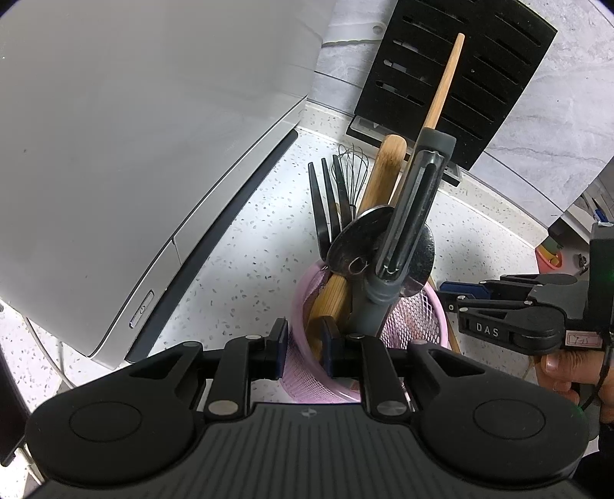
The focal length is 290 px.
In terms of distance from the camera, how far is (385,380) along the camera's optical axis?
0.07 m

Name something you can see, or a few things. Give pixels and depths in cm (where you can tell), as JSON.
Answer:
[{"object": "power-symbol button", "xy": [141, 309], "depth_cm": 16.9}, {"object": "grey peeler", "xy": [406, 227], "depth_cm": 10.3}, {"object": "round steel wheel cutter", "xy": [379, 245]}, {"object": "bamboo handle", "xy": [383, 171], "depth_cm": 13.5}, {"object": "pink mesh holder", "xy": [307, 368]}, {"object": "long thin wooden handle", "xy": [445, 84]}]

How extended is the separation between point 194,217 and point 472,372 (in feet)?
0.64

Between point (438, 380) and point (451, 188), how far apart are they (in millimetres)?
374

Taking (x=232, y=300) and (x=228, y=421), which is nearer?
(x=228, y=421)

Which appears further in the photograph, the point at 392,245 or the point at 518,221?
the point at 518,221

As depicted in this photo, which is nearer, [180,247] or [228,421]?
[228,421]

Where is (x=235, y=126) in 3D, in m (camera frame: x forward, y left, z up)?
(0.193, 0.054, 0.097)

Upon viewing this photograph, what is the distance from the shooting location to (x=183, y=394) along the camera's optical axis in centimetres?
7.0

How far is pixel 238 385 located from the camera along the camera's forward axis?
0.07 m

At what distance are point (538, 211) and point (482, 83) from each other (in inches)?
10.01

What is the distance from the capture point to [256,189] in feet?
0.99

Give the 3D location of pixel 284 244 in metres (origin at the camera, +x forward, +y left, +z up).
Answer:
(0.273, 0.022, 0.012)

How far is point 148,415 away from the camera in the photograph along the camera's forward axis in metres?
0.05

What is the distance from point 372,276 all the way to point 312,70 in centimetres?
30.1

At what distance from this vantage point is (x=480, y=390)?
0.06 meters

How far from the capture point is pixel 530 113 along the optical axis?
0.814 ft

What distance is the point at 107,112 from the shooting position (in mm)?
73
